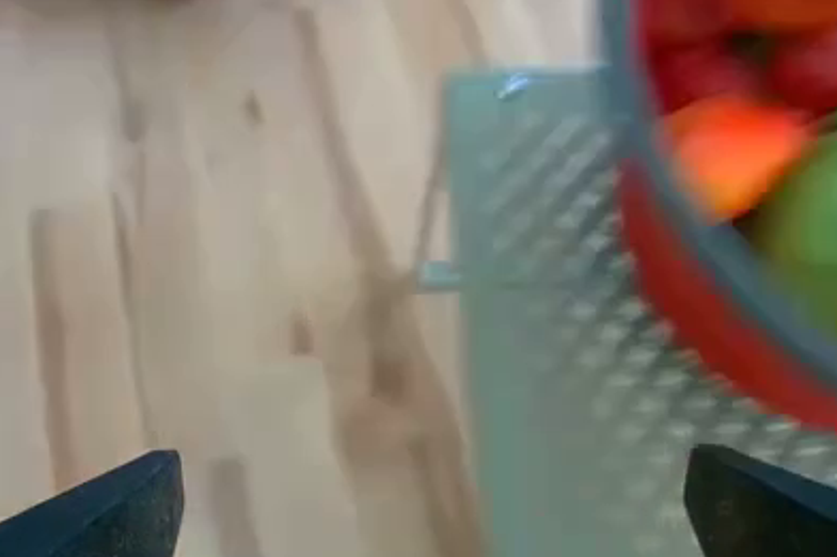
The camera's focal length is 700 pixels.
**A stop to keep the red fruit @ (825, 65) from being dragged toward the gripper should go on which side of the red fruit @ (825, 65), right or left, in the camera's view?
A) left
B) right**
A

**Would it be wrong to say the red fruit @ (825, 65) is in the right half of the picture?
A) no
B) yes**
A

